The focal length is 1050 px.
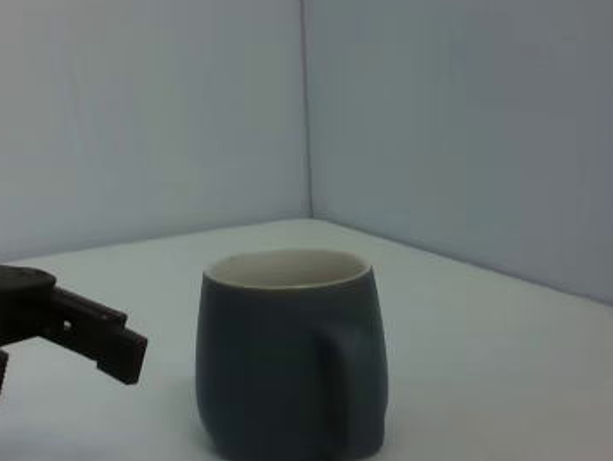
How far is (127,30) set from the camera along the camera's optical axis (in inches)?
34.80

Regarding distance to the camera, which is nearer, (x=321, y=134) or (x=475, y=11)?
(x=475, y=11)

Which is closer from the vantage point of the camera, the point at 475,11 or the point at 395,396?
the point at 395,396

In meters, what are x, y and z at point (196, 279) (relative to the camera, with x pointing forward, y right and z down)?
(0.794, -0.084, 0.038)

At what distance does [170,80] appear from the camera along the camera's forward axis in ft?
3.00

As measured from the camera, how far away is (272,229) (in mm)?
962

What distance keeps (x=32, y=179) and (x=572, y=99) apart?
0.44 meters

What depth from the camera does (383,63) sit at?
0.87 metres

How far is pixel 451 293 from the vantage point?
75.3cm

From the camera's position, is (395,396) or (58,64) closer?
(395,396)

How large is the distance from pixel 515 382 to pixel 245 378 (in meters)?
0.18

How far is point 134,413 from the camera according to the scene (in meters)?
0.55

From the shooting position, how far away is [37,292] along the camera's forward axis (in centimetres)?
43.5

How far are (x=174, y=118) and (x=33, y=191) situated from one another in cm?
14.0

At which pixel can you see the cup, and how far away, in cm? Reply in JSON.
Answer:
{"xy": [290, 359], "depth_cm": 46.1}

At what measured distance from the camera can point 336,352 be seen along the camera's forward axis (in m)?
0.46

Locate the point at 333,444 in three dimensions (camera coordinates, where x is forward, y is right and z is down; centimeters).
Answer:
(46.9, 1.2, 9.6)

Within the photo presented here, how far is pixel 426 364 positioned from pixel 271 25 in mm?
444
